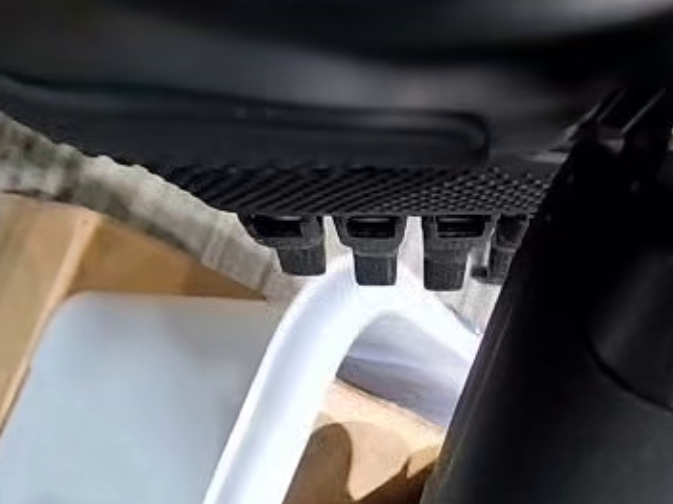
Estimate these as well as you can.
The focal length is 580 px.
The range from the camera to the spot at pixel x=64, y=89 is 59 mm.
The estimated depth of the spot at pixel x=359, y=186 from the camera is 101 mm.
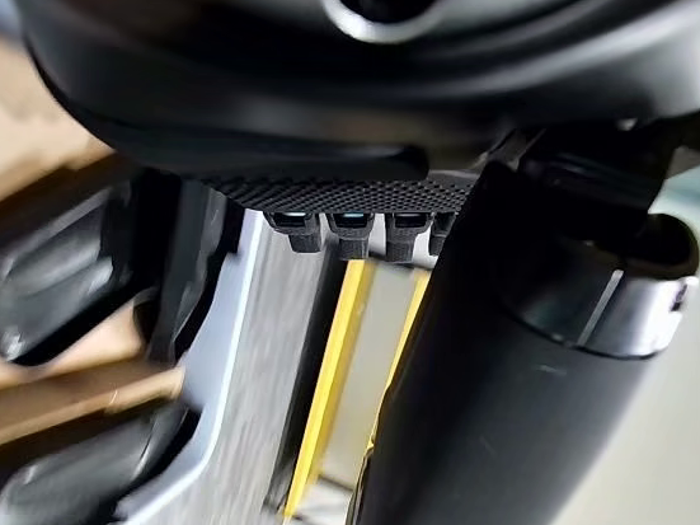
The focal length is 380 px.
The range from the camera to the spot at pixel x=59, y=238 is 349 mm.
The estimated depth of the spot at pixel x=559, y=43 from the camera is 41 mm.
